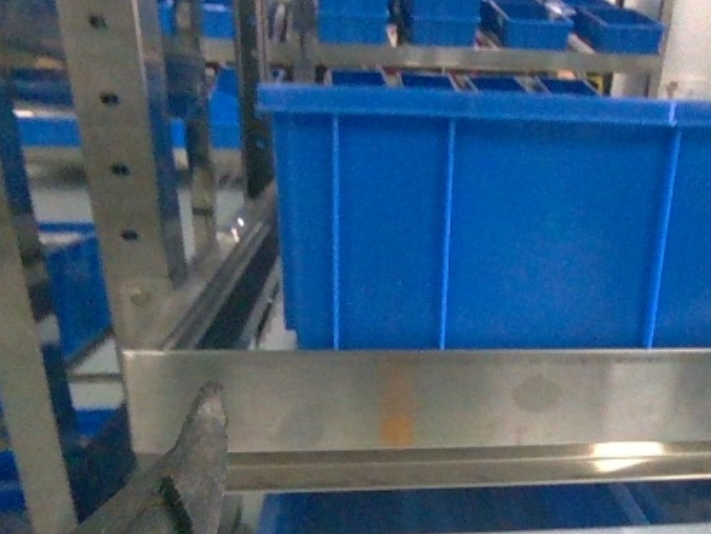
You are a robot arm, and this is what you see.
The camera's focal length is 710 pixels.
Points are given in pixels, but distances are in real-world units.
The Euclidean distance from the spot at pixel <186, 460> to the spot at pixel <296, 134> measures 13.1 in.
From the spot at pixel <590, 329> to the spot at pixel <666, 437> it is 3.8 in.
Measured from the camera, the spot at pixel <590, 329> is 17.1 in away.
